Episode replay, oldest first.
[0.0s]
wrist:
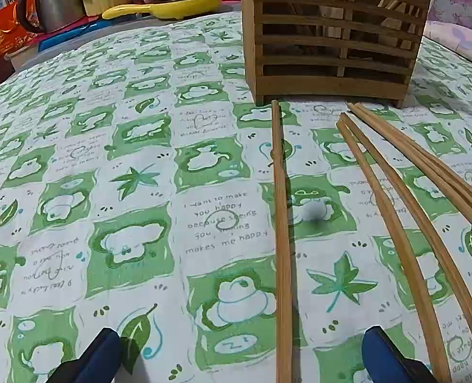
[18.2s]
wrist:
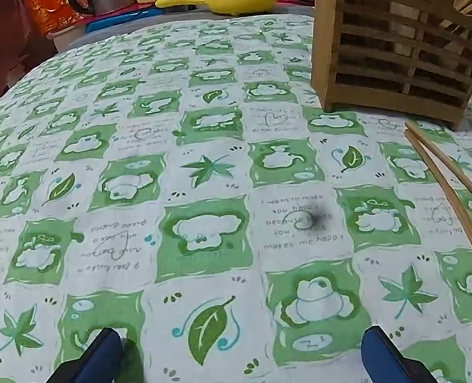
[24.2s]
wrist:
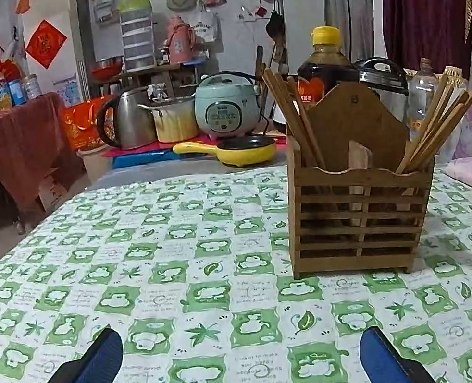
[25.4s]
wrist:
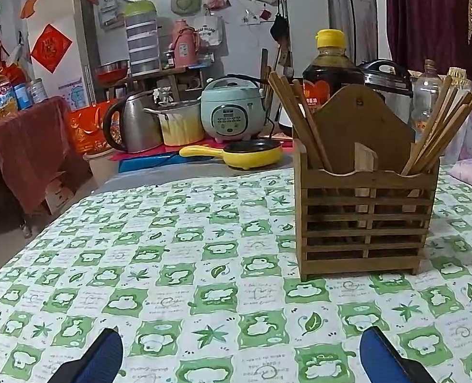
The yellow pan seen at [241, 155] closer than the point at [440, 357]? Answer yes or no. no
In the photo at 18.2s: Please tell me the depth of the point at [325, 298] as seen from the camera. 11.6 centimeters
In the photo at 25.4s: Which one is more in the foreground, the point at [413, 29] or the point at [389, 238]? the point at [389, 238]
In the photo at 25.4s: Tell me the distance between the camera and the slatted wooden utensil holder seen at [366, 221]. 27.2 centimeters
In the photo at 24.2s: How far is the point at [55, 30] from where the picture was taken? 181.8 centimeters
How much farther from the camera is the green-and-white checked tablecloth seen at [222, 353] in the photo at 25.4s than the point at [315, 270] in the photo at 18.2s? 8.6 centimeters
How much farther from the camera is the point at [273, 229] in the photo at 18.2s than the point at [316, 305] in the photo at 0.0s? 2.9 centimeters
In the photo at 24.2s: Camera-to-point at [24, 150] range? 145.5 centimeters
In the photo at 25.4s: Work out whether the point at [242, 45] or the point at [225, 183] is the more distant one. the point at [242, 45]
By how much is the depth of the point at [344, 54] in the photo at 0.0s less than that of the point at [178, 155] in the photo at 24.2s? 66.1 centimeters
